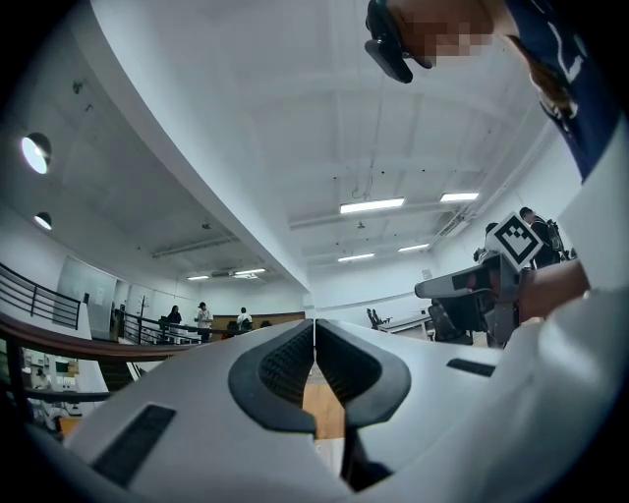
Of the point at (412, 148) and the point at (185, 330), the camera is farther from the point at (185, 330).
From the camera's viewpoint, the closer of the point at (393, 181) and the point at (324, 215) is the point at (393, 181).
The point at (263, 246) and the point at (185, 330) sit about 3.6m from each other.
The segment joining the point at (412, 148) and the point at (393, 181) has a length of 0.8m.
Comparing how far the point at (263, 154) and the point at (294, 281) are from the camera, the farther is the point at (294, 281).
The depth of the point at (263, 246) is 2.1m.
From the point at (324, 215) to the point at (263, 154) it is 2.1m.
